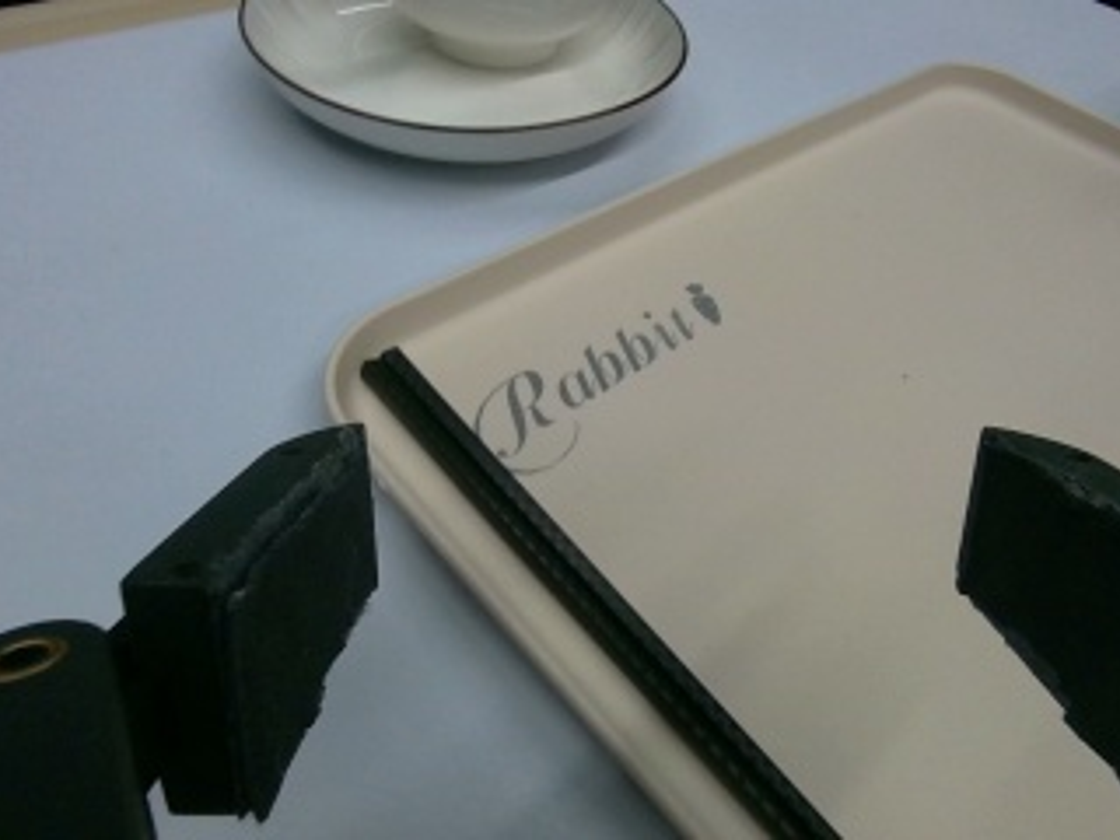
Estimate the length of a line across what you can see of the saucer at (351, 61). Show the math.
True size ≈ 15.5 cm
Edge pixels: (274, 82), (670, 82)
Size in pixels = 670 - 274 = 396 px
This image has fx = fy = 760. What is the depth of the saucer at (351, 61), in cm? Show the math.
Depth = focal length × true size / size in pixels = 760 × 15.5 / 396 = 29.7 cm
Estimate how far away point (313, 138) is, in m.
0.304
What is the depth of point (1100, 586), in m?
0.075
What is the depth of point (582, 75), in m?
0.343
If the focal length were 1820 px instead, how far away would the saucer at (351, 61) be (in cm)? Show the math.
Depth = focal length × true size / size in pixels = 1820 × 15.5 / 396 = 71.2 cm
